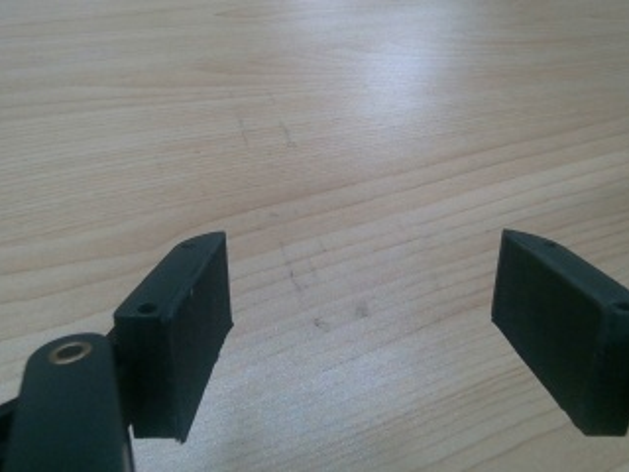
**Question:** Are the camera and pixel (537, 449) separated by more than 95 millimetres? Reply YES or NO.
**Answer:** YES

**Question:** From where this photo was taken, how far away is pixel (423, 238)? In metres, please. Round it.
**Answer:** approximately 0.19 metres

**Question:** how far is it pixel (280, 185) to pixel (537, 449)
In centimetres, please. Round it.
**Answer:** approximately 14 centimetres

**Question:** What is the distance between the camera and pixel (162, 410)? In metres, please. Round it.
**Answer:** approximately 0.07 metres

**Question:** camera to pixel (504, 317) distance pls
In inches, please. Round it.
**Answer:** approximately 4 inches

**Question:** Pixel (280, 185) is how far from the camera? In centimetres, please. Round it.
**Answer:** approximately 20 centimetres

